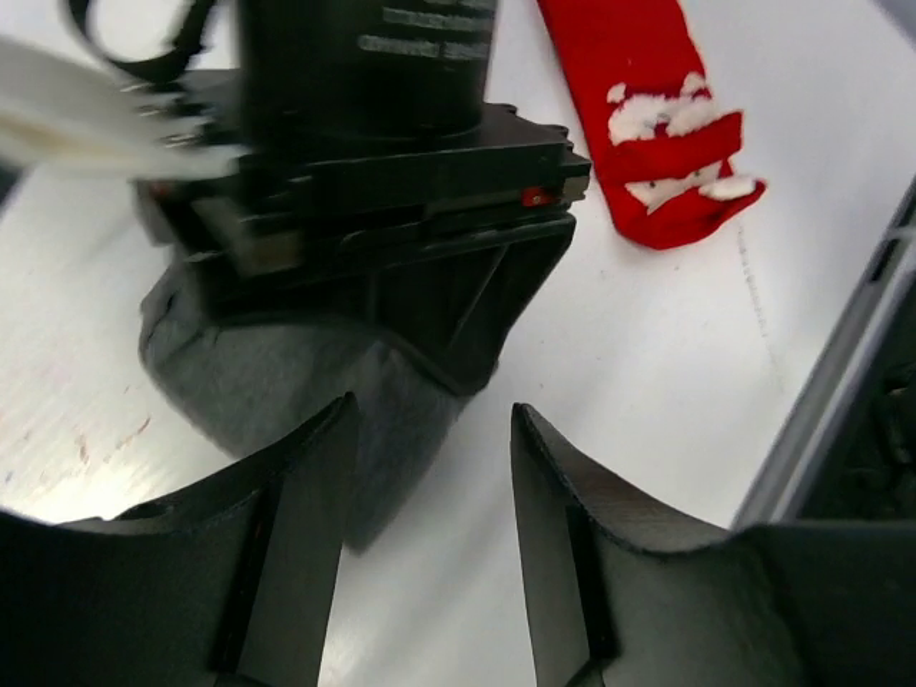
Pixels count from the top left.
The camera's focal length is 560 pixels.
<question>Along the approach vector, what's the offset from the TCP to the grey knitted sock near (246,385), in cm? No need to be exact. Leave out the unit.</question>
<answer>3</answer>
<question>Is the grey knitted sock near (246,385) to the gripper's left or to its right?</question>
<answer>left</answer>
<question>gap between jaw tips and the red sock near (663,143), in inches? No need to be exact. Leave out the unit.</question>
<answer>8</answer>
